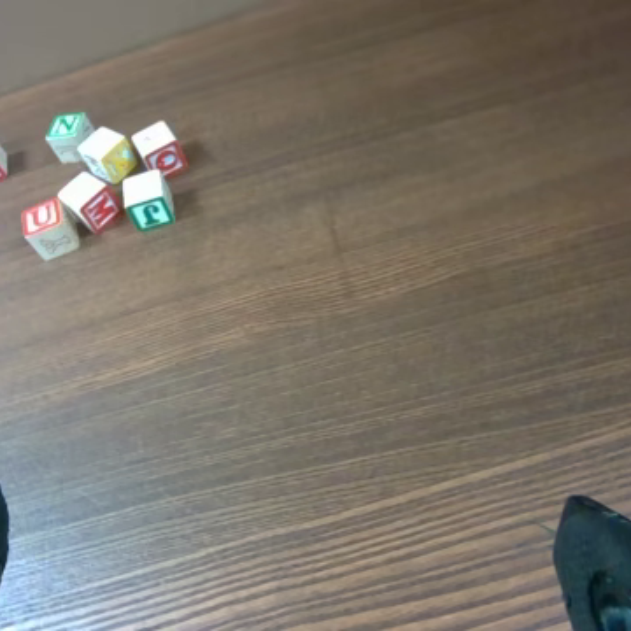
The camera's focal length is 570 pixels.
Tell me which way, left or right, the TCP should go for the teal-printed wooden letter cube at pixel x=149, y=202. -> The answer is left.
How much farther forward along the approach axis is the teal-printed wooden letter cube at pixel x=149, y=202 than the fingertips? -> Still 342 mm.
